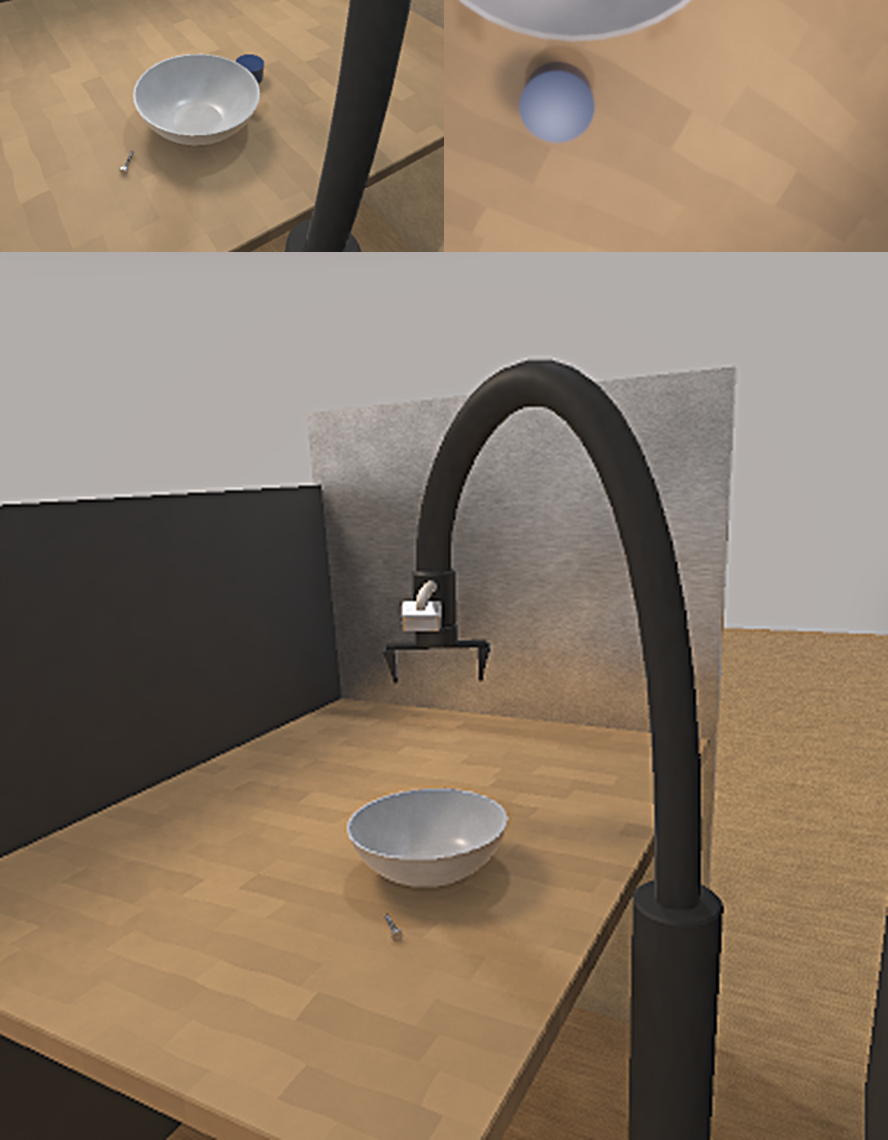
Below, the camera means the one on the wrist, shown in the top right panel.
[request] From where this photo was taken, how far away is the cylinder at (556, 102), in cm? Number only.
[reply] 25.3
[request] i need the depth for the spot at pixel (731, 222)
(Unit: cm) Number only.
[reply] 36.3
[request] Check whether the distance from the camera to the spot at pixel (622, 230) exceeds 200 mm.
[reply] Yes.
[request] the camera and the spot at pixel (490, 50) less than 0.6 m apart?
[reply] Yes.
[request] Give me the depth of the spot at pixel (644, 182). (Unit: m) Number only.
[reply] 0.326
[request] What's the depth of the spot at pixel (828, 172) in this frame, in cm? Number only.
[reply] 36.9
